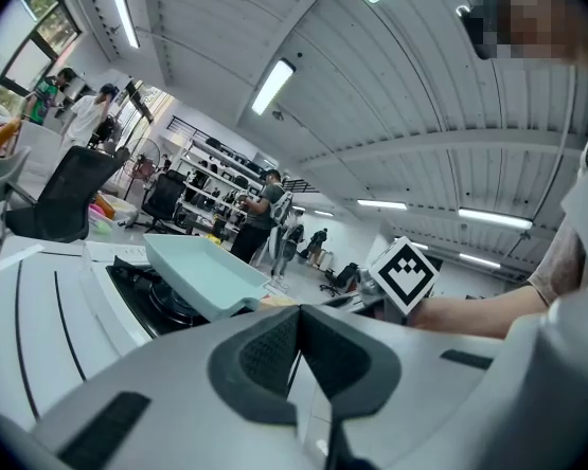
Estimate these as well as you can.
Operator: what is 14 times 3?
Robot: 14 times 3 is 42.
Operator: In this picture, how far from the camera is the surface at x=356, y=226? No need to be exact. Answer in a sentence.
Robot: The z-distance from the camera to the surface at x=356, y=226 is 4.9m.
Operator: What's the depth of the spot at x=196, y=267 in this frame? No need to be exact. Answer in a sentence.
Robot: The distance from the camera to the spot at x=196, y=267 is 0.3m.
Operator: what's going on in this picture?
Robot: a tilted wide view from a gripper shows a pale tray on top of a black stove-like thing, with an arm nearby and several people, chairs and shelves in a big white room behind.
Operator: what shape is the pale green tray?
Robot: it's roughly rectangular.
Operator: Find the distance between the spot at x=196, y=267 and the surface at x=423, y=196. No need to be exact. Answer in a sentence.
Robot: Measured in 3D, the distance from the spot at x=196, y=267 to the surface at x=423, y=196 is 3.9m.
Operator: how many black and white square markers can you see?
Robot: there is one black and white square marker.
